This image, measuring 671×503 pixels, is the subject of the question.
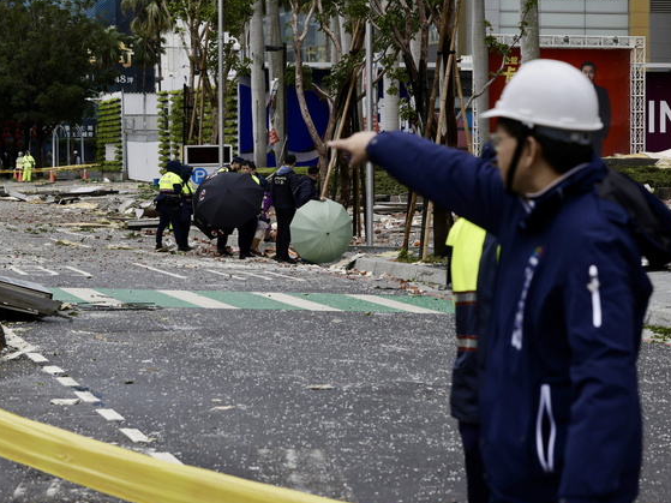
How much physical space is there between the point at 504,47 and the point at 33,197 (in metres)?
34.8

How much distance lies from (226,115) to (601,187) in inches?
2508

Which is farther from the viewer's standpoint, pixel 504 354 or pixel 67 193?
pixel 67 193

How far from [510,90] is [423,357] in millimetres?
9300

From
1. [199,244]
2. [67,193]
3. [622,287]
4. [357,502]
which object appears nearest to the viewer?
[622,287]

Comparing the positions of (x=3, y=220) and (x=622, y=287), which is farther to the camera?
(x=3, y=220)

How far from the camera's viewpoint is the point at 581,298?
124 inches

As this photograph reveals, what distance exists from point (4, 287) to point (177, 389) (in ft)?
16.3

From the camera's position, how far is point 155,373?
11.4 m

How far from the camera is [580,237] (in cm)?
317

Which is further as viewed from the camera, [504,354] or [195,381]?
[195,381]

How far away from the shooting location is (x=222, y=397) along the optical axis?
33.4ft

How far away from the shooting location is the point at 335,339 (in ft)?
45.2

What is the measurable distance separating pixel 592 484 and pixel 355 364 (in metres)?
8.92

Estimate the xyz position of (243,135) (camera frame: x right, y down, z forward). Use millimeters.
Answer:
(-3769, -4748, 59590)

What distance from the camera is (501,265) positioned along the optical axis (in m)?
3.42

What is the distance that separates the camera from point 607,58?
44.7 metres

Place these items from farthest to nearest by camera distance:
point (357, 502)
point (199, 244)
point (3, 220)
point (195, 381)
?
1. point (3, 220)
2. point (199, 244)
3. point (195, 381)
4. point (357, 502)

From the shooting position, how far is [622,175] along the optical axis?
11.1 feet

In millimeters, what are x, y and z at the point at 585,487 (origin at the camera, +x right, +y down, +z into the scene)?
(522, 494, 3055)

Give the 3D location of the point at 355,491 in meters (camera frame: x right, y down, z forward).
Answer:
(0.10, 1.18, 7.20)

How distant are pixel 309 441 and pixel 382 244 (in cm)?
1952

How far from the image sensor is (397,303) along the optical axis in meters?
18.0
